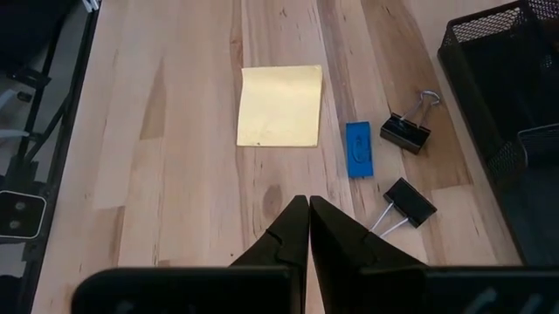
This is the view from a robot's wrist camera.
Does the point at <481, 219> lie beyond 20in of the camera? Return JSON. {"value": false}
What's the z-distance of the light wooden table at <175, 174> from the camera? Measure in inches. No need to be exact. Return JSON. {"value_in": 11}
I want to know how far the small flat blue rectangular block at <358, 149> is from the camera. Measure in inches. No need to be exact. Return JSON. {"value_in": 9}
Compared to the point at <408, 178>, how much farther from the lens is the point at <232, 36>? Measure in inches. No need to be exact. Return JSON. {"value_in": 4}
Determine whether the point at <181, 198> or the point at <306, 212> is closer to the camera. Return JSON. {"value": "point at <306, 212>"}
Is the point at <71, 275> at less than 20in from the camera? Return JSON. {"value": true}
